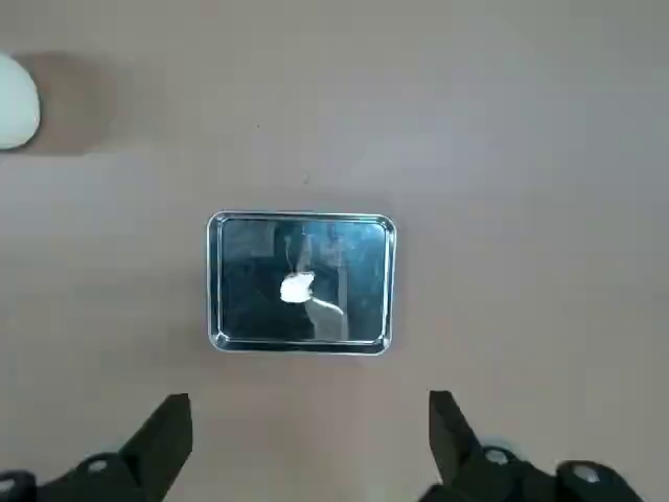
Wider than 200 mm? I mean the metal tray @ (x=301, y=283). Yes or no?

yes

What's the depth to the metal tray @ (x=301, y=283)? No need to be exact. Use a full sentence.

The metal tray @ (x=301, y=283) appears at a camera distance of 0.59 m.

